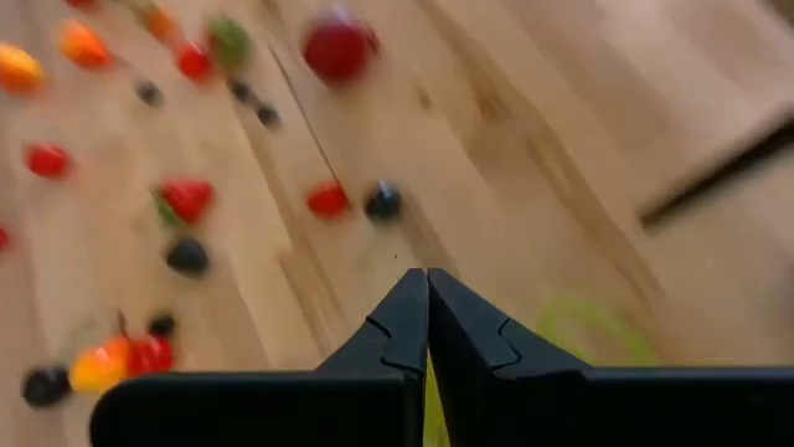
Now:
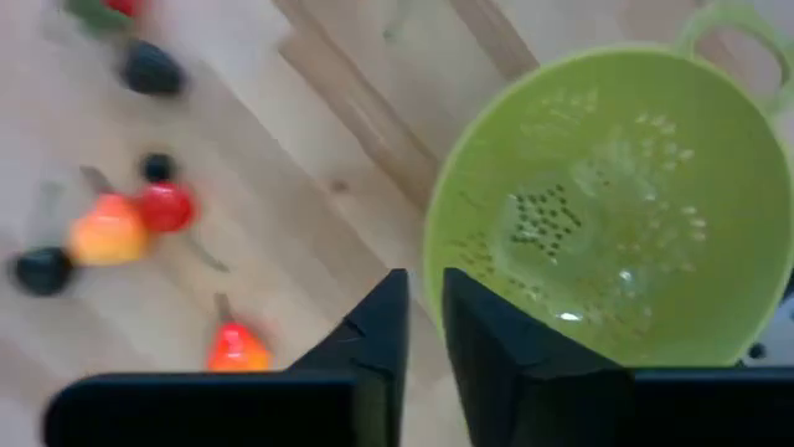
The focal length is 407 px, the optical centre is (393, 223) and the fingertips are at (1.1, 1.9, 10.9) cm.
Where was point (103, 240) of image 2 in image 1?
[95, 371]
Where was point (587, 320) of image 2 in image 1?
out of view
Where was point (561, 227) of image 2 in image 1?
out of view
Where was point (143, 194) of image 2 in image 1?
[141, 341]
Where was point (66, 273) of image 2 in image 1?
[62, 393]
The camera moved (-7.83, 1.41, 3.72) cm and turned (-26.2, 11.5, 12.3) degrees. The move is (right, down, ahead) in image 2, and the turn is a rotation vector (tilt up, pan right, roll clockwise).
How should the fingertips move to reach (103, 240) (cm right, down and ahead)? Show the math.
In image 1: (95, 371)
Lens distortion: small
Corrected for the turn = (95, 371) rotated by (26.2, -11.5, -12.3) degrees = (11, 261)
Parallax in x = 11 - 103 = -92 px
Pixels from centre = 11 - 393 = -382 px
Depth = (focal length × move right - pixels from centre × move ahead) / parallax = (407 × (-7.83) - (-382) × 3.72) / (-92) = (-3186.81 - (-1421.04)) / (-92) = -1765.77 / (-92) = 19.2 cm
Right of the camera ≈ -13.9 cm
Down from the camera ≈ 0.8 cm
Offset = (right, down, depth) - fingertips = (-13.9, 0.8, 19.2) - (1.1, 1.9, 10.9) = (-15.0, -1.1, 8.3) cm
Would the fingertips close on that exact spot? no
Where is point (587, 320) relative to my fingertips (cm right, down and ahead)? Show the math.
In image 1: out of view, so can't triangulate
Estimated depth ≈ 20.9 cm
Right of the camera = (x - centre x) × depth / focal length = (587 - 393) × 20.9 / 407 = 10.0 cm
Down from the camera = (y - centre y) × depth / focal length = (320 - 223) × 20.9 / 407 = 5.0 cm
Offset = (right, down, depth) - fingertips = (10.0, 5.0, 20.9) - (1.1, 1.9, 10.9) = (8.9, 3.1, 10.0) cm
Would the fingertips close on that exact spot? no
